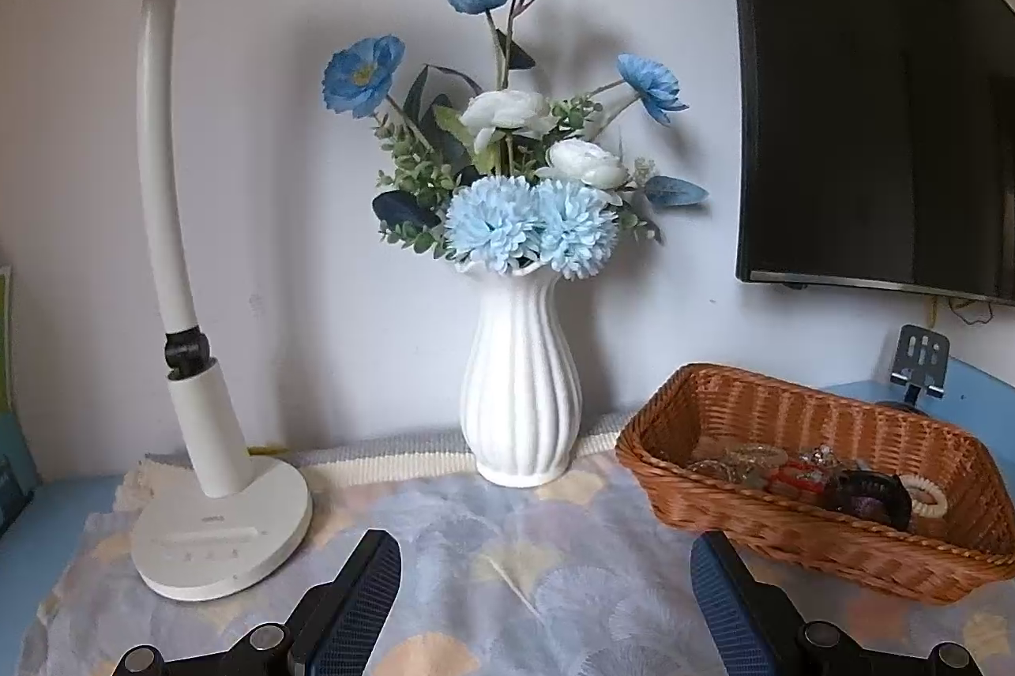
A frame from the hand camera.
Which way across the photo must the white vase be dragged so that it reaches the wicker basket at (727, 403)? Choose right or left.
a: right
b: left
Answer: a
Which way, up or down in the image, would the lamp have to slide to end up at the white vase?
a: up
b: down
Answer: a
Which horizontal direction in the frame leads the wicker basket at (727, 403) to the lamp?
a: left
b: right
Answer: a
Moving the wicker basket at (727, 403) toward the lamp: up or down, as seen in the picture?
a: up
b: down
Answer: b
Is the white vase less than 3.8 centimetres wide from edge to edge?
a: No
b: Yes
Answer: a
